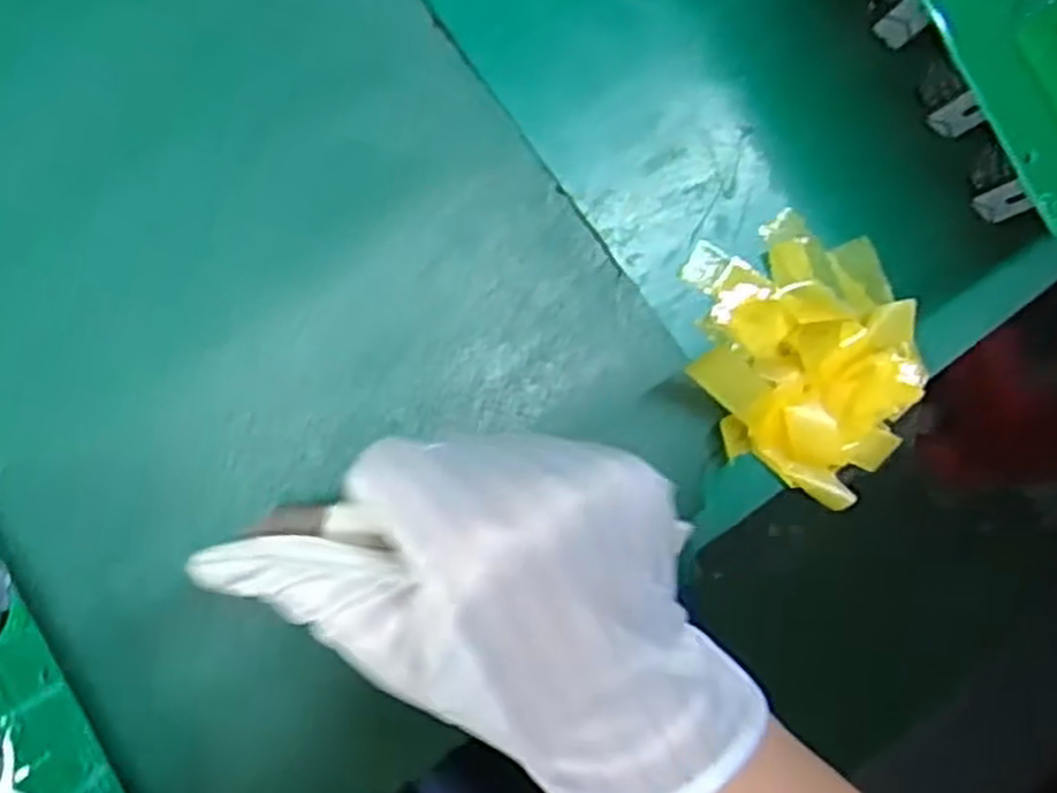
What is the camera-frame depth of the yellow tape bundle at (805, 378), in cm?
30.9
